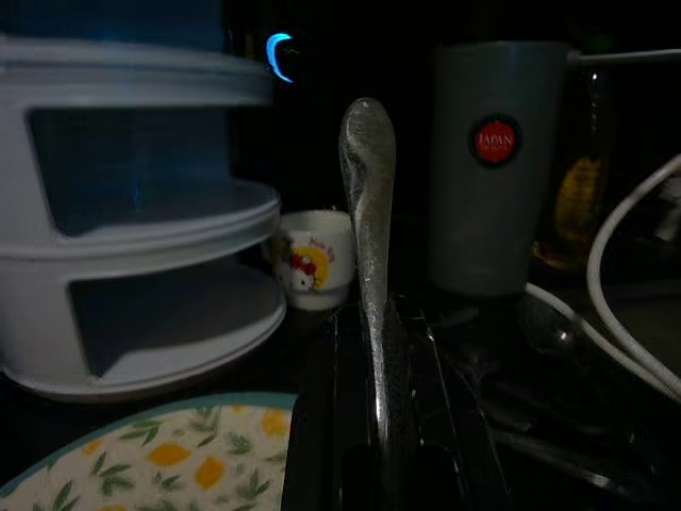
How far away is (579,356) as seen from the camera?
333 millimetres

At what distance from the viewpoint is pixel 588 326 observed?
449 mm

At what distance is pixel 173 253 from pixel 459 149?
10.32 inches

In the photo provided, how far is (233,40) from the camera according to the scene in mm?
408

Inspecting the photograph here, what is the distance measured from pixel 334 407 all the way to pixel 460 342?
0.299 metres

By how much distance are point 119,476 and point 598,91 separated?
524 mm

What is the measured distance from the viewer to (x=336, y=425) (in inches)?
2.69

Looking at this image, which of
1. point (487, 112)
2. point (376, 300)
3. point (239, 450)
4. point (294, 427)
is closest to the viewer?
point (294, 427)

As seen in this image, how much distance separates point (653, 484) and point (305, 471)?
24.3 cm

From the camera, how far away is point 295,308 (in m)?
0.404

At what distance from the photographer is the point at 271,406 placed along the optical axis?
0.226m

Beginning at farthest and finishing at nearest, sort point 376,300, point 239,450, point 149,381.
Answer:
point 149,381, point 239,450, point 376,300

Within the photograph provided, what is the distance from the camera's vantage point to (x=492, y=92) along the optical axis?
365 mm

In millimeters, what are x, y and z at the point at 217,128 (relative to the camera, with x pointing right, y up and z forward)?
(-123, 119, 417)

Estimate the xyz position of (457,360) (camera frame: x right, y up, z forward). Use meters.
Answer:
(0.081, -0.078, 0.313)

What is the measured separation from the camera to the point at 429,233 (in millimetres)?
452

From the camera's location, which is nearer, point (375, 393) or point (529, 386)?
point (375, 393)

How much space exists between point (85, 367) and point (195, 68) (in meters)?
0.192

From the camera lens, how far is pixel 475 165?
1.276 feet

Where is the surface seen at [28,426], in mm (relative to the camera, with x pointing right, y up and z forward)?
(-192, -106, 260)

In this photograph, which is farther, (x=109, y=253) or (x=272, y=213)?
(x=272, y=213)

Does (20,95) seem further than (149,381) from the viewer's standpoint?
No
